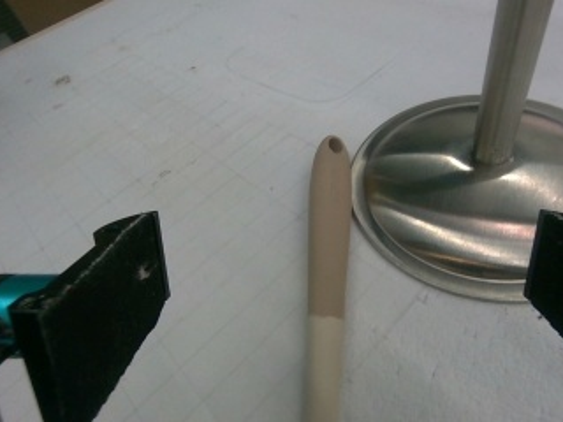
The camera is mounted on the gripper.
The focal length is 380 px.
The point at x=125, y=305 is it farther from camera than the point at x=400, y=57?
No
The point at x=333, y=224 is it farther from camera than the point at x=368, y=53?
No
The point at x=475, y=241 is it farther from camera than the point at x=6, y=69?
No
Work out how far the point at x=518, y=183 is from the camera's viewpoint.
18 centimeters
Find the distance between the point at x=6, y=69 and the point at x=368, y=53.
44 centimeters
